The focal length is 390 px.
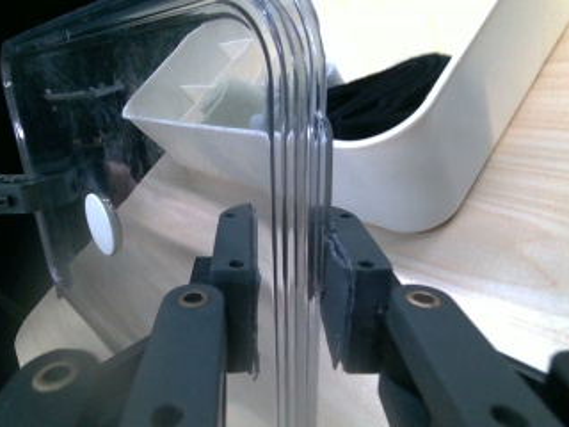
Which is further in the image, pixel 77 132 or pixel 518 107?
pixel 77 132

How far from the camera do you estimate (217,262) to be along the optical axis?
3.02 inches

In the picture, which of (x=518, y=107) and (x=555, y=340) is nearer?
(x=555, y=340)

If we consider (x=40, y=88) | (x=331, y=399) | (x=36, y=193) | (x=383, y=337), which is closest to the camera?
(x=383, y=337)

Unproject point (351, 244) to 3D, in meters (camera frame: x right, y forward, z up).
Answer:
(0.014, 0.083, -0.007)

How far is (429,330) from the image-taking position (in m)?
0.063

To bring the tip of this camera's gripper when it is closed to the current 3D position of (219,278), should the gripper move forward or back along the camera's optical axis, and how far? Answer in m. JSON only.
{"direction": "back", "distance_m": 0.039}

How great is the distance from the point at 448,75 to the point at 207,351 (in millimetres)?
140

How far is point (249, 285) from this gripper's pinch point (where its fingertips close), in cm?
3.9

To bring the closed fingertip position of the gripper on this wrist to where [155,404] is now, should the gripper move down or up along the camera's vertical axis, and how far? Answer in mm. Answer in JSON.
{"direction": "down", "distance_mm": 18}

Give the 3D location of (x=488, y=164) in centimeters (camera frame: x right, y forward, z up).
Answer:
(10.5, 21.0, 2.5)

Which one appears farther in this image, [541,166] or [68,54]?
[68,54]

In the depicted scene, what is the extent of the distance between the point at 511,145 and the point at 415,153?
0.084 m

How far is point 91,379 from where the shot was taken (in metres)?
0.053

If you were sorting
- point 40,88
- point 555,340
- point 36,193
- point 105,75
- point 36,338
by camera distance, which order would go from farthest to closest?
point 36,338, point 36,193, point 40,88, point 105,75, point 555,340

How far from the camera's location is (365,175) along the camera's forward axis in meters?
0.172

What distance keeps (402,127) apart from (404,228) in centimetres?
7.1

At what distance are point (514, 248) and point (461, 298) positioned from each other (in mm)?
32

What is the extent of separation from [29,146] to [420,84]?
0.283 metres

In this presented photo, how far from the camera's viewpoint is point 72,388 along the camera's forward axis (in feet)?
0.167

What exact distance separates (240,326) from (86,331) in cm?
28.1

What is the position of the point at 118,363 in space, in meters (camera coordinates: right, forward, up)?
(-0.027, 0.061, -0.025)

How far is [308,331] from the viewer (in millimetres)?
94

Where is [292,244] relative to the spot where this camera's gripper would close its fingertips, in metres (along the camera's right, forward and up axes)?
(0.003, -0.024, -0.001)

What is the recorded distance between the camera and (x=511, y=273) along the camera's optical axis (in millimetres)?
172

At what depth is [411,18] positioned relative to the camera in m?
0.252

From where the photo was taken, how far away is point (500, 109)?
20.0 cm
